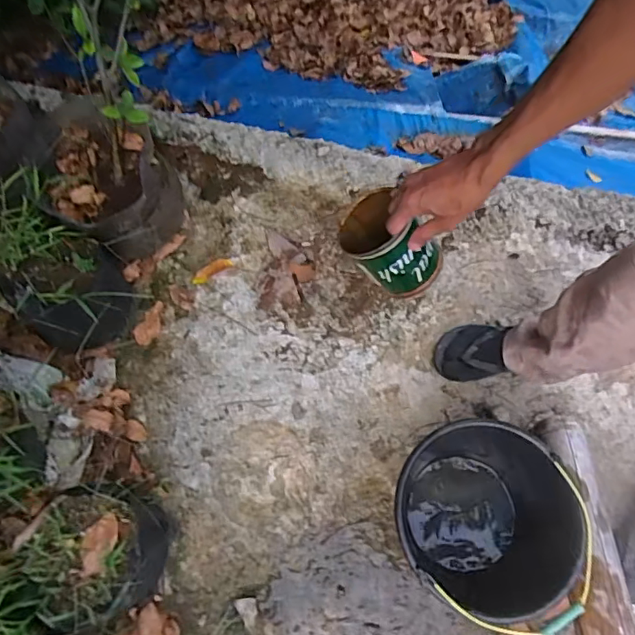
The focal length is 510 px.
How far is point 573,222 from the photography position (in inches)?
44.46

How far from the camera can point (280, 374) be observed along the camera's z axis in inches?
40.45

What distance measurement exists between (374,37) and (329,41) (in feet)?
0.640

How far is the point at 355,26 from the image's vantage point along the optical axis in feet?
6.704

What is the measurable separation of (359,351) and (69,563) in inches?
23.91

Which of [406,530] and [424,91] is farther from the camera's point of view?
[424,91]

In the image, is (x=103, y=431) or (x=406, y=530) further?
(x=103, y=431)

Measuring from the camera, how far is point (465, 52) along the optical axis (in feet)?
6.924

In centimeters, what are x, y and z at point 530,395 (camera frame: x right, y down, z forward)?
(42.0, 15.4, 101.4)

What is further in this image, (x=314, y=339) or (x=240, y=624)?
(x=314, y=339)

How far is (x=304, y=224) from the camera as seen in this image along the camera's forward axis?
1141mm

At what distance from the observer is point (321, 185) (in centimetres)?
116.0

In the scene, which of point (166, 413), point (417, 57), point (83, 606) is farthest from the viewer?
point (417, 57)

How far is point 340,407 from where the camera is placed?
100.7cm

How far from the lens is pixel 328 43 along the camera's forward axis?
1.965 meters

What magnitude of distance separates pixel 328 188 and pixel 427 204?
63.2 centimetres

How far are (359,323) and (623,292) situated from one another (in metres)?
0.530

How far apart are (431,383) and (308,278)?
33.0cm

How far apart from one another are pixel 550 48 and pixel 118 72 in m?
2.017

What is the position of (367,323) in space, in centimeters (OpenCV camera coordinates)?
(10.3, 1.1, 105.5)

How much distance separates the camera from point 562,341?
75.6 cm

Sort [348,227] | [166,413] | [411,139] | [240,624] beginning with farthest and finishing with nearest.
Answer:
[411,139] > [166,413] > [240,624] > [348,227]

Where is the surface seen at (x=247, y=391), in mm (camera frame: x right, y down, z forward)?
(-139, 146, 1014)
